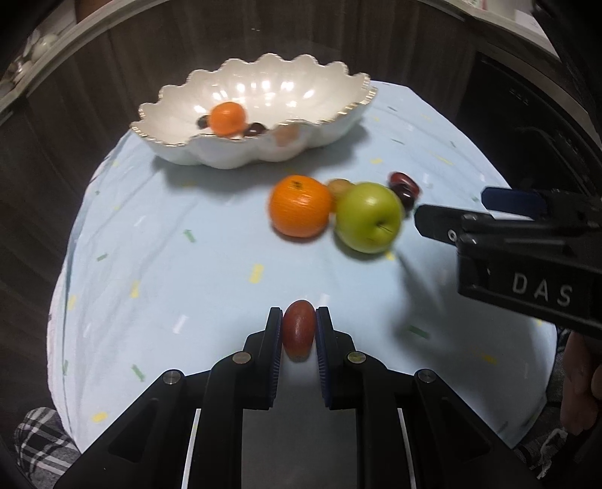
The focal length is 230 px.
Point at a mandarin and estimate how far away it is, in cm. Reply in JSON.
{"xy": [300, 206], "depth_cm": 14.9}
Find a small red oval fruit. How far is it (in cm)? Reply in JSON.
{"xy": [300, 316], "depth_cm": 11.1}
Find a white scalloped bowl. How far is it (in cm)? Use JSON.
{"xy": [306, 102], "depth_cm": 28.2}
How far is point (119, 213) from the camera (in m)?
0.187
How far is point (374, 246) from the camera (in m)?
0.143
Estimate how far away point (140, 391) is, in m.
0.108
